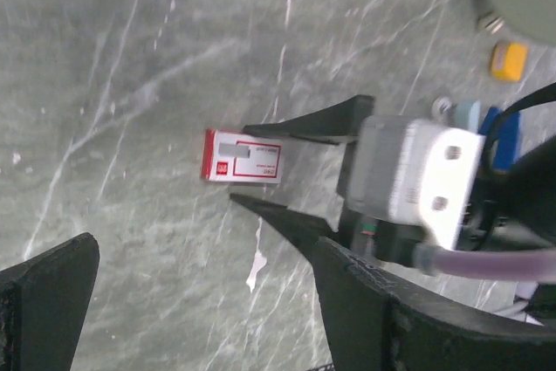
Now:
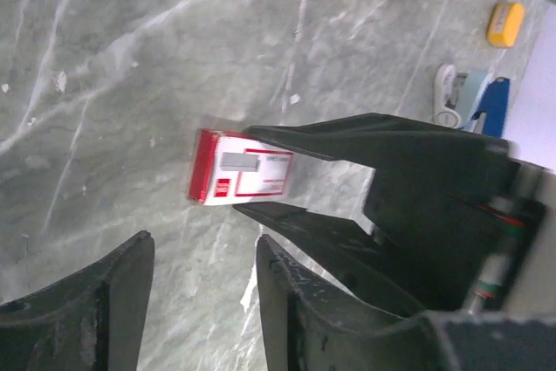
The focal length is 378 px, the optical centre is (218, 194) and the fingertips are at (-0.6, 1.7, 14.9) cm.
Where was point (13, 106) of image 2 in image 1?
[85, 121]
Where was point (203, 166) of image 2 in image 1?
[206, 154]
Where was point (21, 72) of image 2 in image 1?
[91, 103]
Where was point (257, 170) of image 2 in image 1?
[248, 157]
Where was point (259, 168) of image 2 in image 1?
[250, 156]
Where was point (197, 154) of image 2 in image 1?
[203, 152]
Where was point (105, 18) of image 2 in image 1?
[138, 72]
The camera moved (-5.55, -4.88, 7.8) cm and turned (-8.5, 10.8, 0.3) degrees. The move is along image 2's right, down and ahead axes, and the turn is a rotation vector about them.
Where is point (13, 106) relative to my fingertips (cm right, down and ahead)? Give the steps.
Same point in image 1: (85, 121)
Lens distortion: small
With the camera's turn undone = (85, 121) rotated by (8.5, -10.8, -0.3) degrees = (-11, 52)
Parallax in y = 52 − 106 = -54 px
Pixels from centre = 52 − 194 = -142 px
Depth = (focal length × move down − pixels from centre × move ahead) / parallax = (378 × (-4.88) − (-142) × 7.8) / (-54) = (-1844.64 − (-1107.6)) / (-54) = -737.04 / (-54) = 13.6 cm
Right of the camera = (x − centre x) × depth / focal length = (13 − 218) × 13.6 / 378 = -7.4 cm
Down from the camera = (y − centre y) × depth / focal length = (106 − 194) × 13.6 / 378 = -3.2 cm
Offset = (right, down, depth) − fingertips = (-7.4, -3.2, 13.6) − (-0.6, 1.7, 14.9) = (-6.8, -4.9, -1.3) cm
Between the fingers? no
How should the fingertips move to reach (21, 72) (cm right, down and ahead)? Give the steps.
Same point in image 1: (91, 103)
Lens distortion: small
With the camera's turn undone = (91, 103) rotated by (8.5, -10.8, -0.3) degrees = (-5, 30)
Parallax in y = 30 − 72 = -42 px
Pixels from centre = 30 − 194 = -164 px
Depth = (focal length × move down − pixels from centre × move ahead) / parallax = (378 × (-4.88) − (-164) × 7.8) / (-42) = (-1844.64 − (-1279.2)) / (-42) = -565.44 / (-42) = 13.5 cm
Right of the camera = (x − centre x) × depth / focal length = (21 − 218) × 13.5 / 378 = -7.0 cm
Down from the camera = (y − centre y) × depth / focal length = (72 − 194) × 13.5 / 378 = -4.4 cm
Offset = (right, down, depth) − fingertips = (-7.0, -4.4, 13.5) − (-0.6, 1.7, 14.9) = (-6.4, -6.1, -1.4) cm
Between the fingers? no
